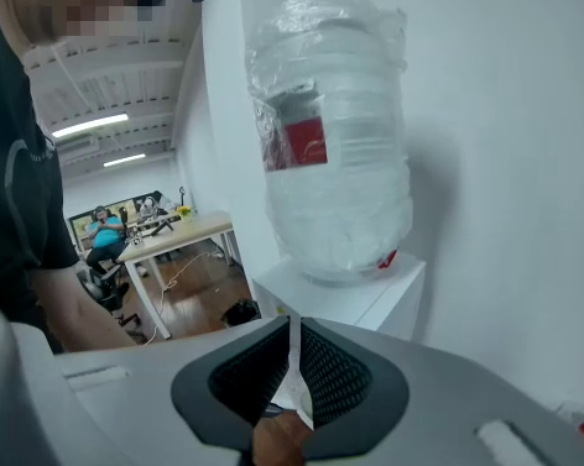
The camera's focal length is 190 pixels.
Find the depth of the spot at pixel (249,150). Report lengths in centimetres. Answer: Seen from the camera, the spot at pixel (249,150) lies at a depth of 66.2 cm.
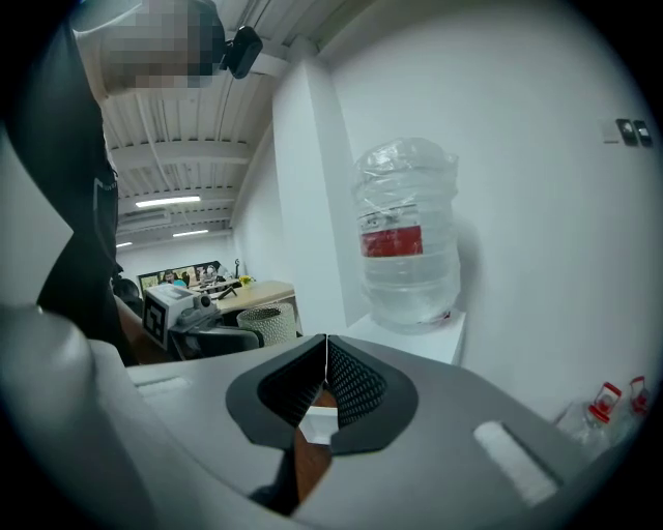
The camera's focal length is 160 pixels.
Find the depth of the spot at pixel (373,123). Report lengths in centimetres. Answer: Seen from the camera, the spot at pixel (373,123) lies at a depth of 64.8 cm.
